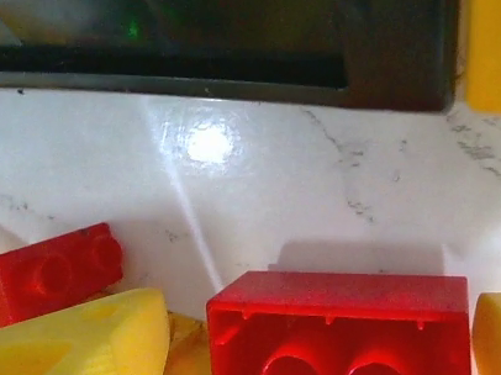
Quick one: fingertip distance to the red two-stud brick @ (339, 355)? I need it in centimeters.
0.8 cm
